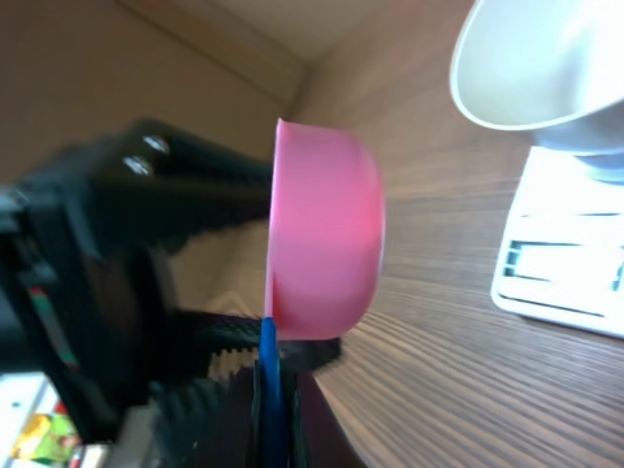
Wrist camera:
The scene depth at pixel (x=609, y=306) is 22 cm.
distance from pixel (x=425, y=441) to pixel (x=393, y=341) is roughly 9 cm
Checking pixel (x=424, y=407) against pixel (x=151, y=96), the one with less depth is pixel (x=424, y=407).
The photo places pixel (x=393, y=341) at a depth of 37 cm.
